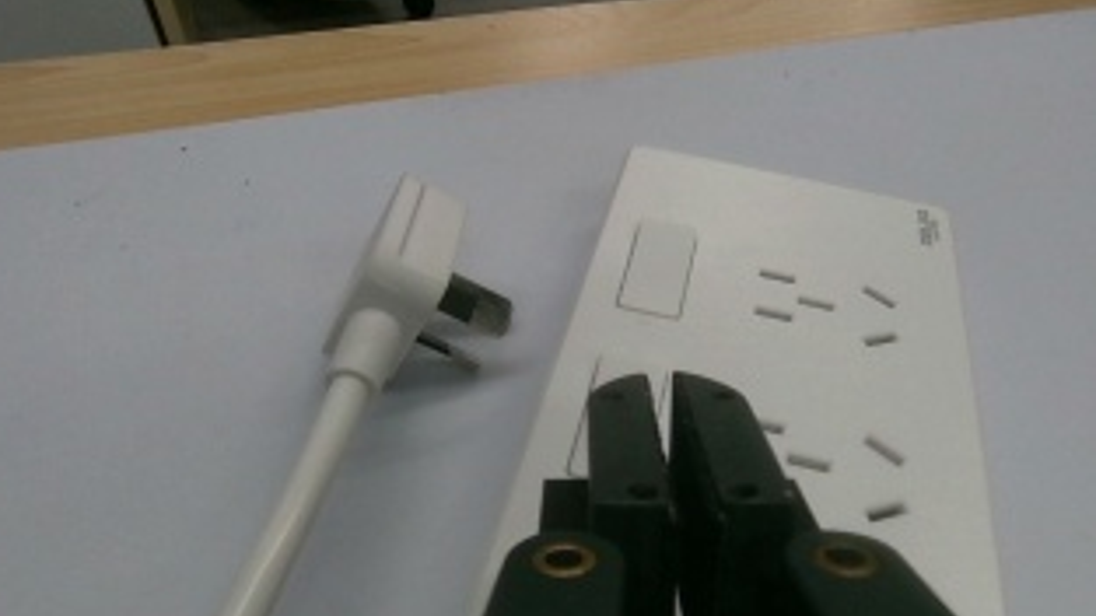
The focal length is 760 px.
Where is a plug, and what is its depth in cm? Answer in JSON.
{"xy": [407, 288], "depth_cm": 15.3}
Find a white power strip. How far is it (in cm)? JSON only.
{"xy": [775, 281], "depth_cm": 17.3}
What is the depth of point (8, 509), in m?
0.15
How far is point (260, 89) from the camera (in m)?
0.29
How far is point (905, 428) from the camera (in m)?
0.15
